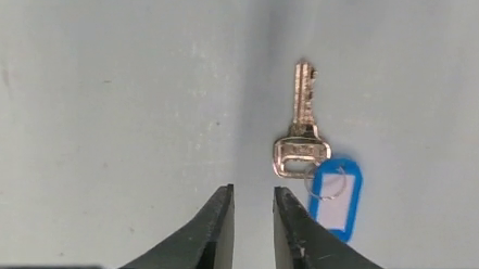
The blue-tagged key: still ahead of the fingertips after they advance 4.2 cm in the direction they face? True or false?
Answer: false
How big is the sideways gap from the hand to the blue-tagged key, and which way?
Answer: right: 3.8 cm
